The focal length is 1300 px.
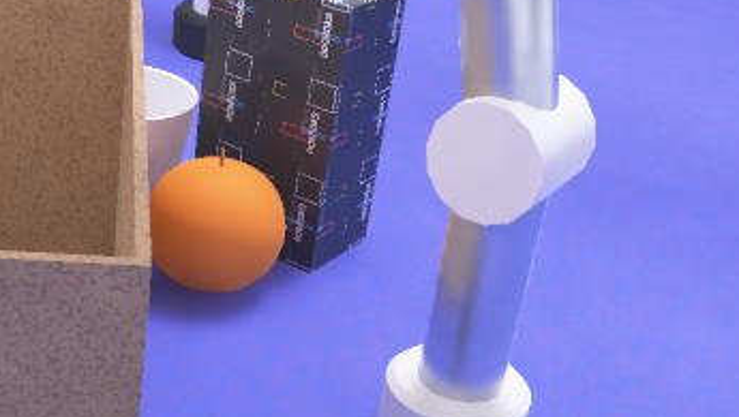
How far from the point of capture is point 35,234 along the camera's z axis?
28.58 inches

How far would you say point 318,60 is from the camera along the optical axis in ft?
2.381

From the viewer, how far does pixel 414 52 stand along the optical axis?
1.172 m

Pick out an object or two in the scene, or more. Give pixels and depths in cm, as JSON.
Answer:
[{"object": "box", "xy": [300, 88], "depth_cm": 73.8}]

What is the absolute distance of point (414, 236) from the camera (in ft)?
2.766

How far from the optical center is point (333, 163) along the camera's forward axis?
0.751 meters

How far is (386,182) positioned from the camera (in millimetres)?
911

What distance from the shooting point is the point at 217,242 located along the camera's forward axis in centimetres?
69.7

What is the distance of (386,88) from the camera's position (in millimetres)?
778
